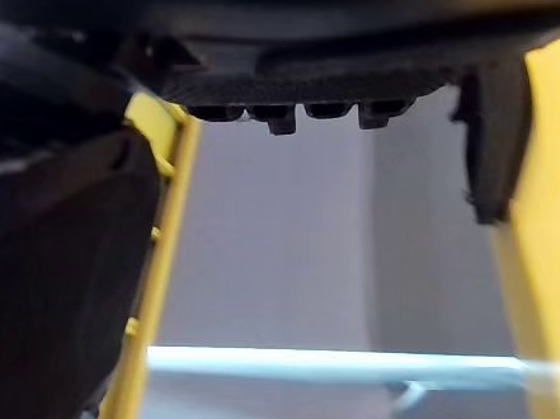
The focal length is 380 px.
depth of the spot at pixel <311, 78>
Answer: 6.6 centimetres
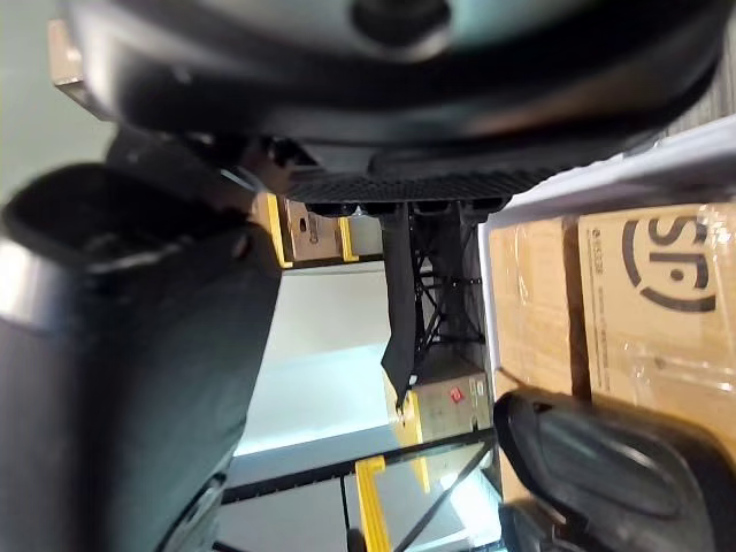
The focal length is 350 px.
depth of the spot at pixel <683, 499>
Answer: 24.2 centimetres
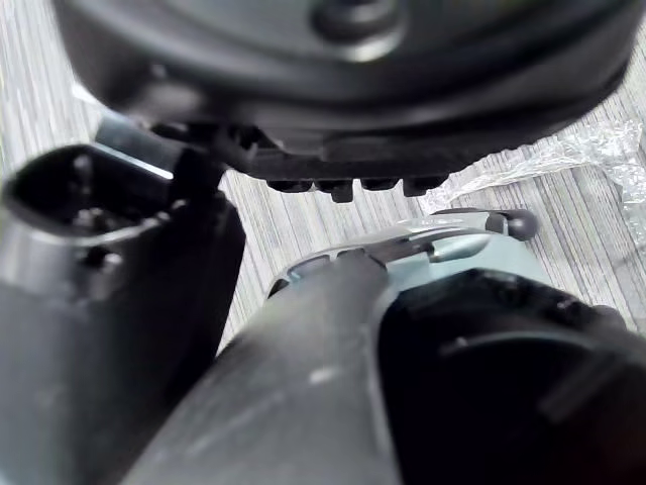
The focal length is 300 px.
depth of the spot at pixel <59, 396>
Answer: 4.5 centimetres
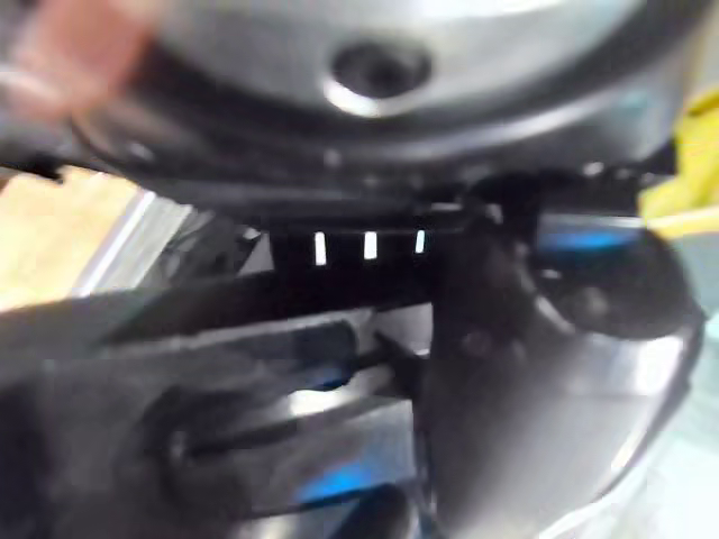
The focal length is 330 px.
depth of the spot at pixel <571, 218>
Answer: 5.2 centimetres
